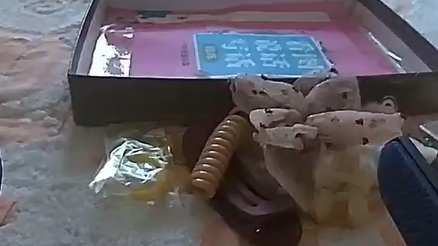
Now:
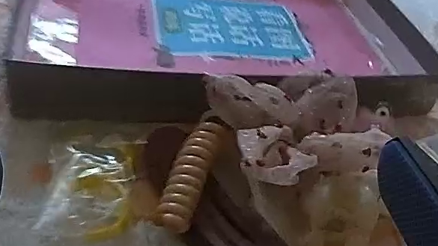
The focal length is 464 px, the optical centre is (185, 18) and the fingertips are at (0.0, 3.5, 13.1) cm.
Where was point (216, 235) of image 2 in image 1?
[238, 198]
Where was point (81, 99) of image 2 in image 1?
[131, 108]
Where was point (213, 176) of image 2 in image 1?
[238, 158]
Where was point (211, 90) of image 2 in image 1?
[234, 89]
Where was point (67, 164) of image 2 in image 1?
[118, 147]
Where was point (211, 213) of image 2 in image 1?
[236, 184]
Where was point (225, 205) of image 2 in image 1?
[248, 180]
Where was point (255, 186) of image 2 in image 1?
[265, 151]
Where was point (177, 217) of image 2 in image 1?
[205, 182]
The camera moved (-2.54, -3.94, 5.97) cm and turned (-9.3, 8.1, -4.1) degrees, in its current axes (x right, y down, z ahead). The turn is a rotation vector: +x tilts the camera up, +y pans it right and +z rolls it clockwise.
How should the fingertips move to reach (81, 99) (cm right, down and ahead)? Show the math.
In image 1: (131, 108)
Lens distortion: small
With the camera's turn undone = (131, 108) rotated by (9.3, -8.1, 4.1) degrees = (61, 26)
Disparity in y = 26 - 99 = -73 px
Pixels from centre = 26 - 18 = 8 px
Depth = (focal length * move down - pixels from centre * move ahead) / disparity = (464 * (-3.94) - 8 * 5.97) / (-73) = (-1828.16 - 47.76) / (-73) = -1875.92 / (-73) = 25.7 cm
Right of the camera ~ -5.9 cm
Down from the camera ~ 4.7 cm
From the fingertips = (right, down, depth) - fingertips = (-5.9, 4.7, 25.7) - (0.0, 3.5, 13.1) = (-5.9, 1.2, 12.6) cm
Would the fingertips close on that exact spot? no
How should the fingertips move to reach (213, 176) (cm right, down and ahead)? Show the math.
In image 1: (238, 158)
Lens distortion: small
With the camera's turn undone = (238, 158) rotated by (9.3, -8.1, 4.1) degrees = (164, 79)
Disparity in y = 79 - 176 = -97 px
Pixels from centre = 79 - 18 = 61 px
Depth = (focal length * move down - pixels from centre * move ahead) / disparity = (464 * (-3.94) - 61 * 5.97) / (-97) = (-1828.16 - 364.17) / (-97) = -2192.33 / (-97) = 22.6 cm
Right of the camera ~ 1.4 cm
Down from the camera ~ 8.0 cm
From the fingertips = (right, down, depth) - fingertips = (1.4, 8.0, 22.6) - (0.0, 3.5, 13.1) = (1.4, 4.5, 9.5) cm
Would the fingertips close on that exact spot? no
